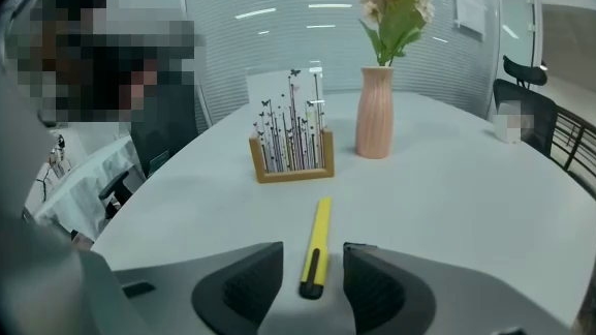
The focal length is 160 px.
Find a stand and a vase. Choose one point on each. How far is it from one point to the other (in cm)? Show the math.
Stand: pixel (289, 151), depth ≈ 19.9 cm
Vase: pixel (373, 115), depth ≈ 19.9 cm
Difference in the image plane ≈ 12.3 cm
Depth difference = 19.9 - 19.9 = 0.0 cm
Distance = sqrt(difference in the image plane^2 + depth difference^2) = sqrt(12.3^2 + 0.0^2) = 12.3 cm
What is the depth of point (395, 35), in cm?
15.4
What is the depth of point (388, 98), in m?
0.19
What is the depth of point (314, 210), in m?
0.16
